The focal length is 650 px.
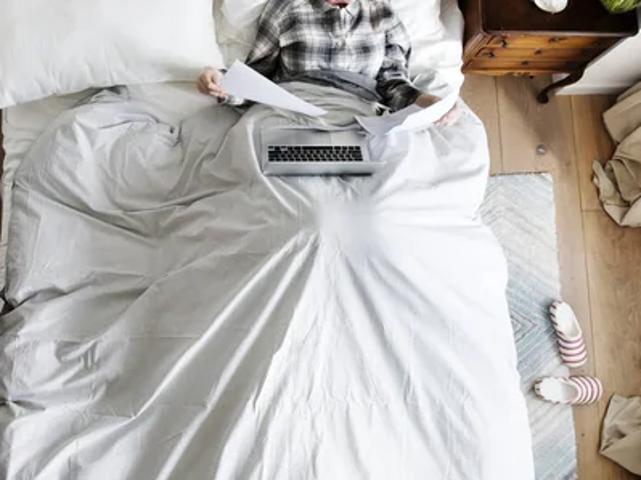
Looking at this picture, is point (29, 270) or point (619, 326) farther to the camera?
point (619, 326)

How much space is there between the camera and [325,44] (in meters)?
1.60

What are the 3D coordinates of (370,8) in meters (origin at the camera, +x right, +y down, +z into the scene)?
(0.12, -0.58, 1.62)

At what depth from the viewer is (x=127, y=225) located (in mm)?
1411

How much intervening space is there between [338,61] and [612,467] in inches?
55.1

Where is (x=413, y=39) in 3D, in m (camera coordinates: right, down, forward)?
(0.24, -0.53, 1.70)

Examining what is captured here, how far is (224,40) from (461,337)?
36.0 inches

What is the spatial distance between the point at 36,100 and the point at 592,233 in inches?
65.3

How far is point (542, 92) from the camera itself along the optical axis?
2.06m

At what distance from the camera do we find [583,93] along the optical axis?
2.13 meters

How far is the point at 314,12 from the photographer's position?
1.58 metres

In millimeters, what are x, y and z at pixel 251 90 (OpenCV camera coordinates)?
(-149, -321, 1371)

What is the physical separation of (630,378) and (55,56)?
1834mm

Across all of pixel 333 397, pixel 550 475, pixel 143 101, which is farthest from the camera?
pixel 550 475

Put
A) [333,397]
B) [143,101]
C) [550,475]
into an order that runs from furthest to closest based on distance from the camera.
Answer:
[550,475] → [143,101] → [333,397]

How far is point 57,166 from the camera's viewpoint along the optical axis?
1399 millimetres

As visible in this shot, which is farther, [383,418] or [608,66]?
[608,66]

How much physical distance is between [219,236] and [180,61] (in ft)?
1.55

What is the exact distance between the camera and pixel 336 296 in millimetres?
1287

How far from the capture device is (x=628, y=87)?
2.10 metres

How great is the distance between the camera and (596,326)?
2027 mm

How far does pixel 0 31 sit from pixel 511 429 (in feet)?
4.74

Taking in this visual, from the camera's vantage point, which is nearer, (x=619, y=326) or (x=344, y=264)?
(x=344, y=264)
